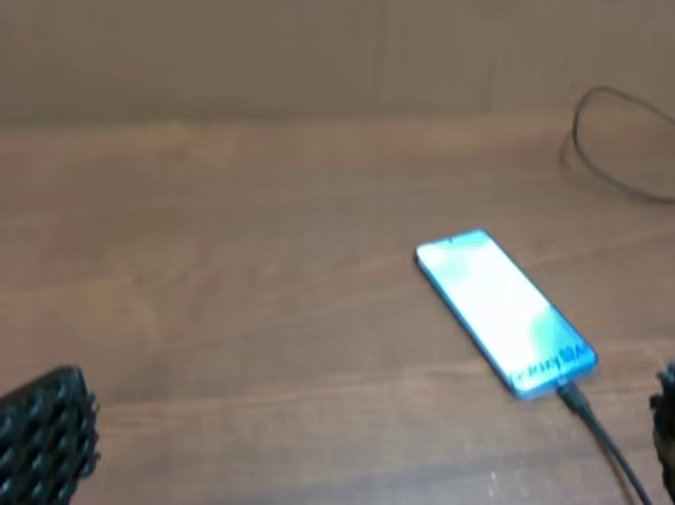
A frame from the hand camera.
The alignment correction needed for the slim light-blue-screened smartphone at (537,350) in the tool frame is 12.9 cm to the right and 20.3 cm down.
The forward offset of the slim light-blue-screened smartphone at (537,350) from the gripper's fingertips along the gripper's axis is 24.7 cm.
